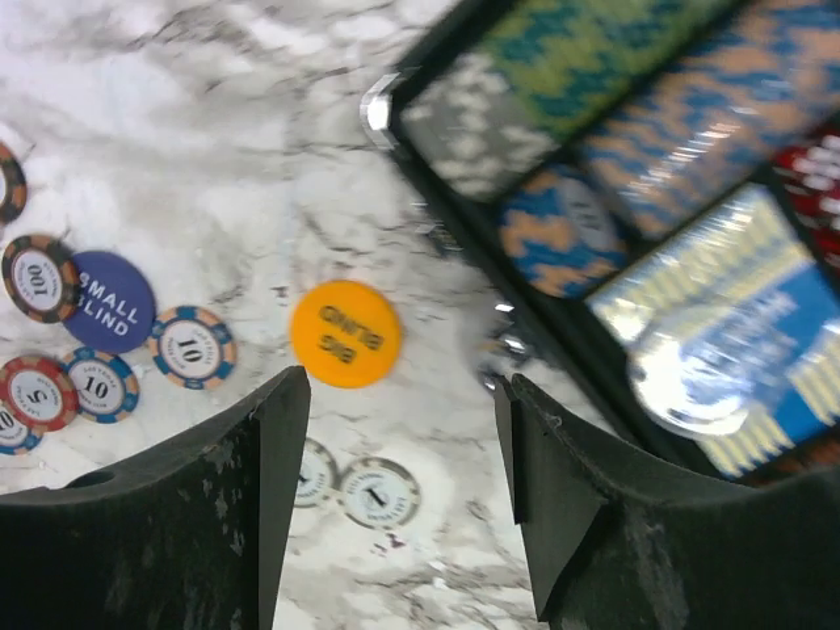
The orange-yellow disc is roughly 4.8 cm across.
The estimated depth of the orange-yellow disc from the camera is 22.2 cm.
